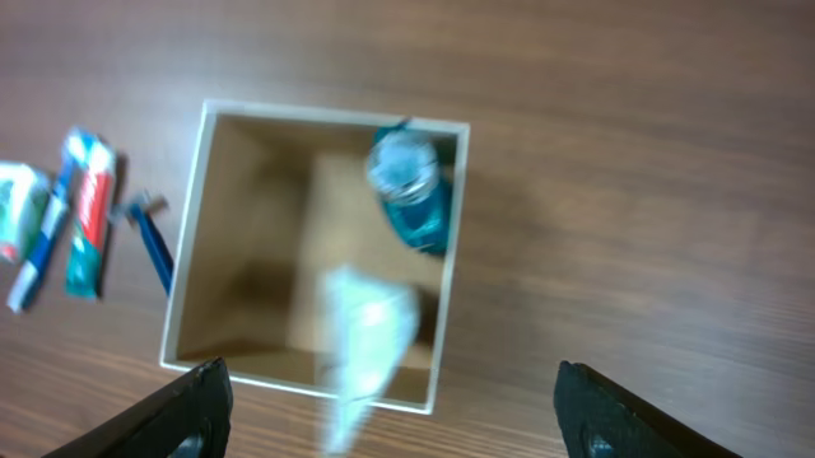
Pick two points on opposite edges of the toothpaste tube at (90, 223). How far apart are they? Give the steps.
Physical size ≈ 15.2 cm
Edge pixels: (81, 297), (101, 142)
Apparent size = √((101 − 81)² + (297 − 142)²) = 156 px
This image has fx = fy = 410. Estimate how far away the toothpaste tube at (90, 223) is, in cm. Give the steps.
Distance = focal length × physical size / apparent size = 410 × 15.2 / 156 = 39.9 cm
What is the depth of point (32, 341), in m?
0.396
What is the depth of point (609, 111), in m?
0.362
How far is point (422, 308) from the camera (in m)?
0.362
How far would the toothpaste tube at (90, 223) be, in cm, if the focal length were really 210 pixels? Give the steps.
Distance = focal length × physical size / apparent size = 210 × 15.2 / 156 = 20.5 cm
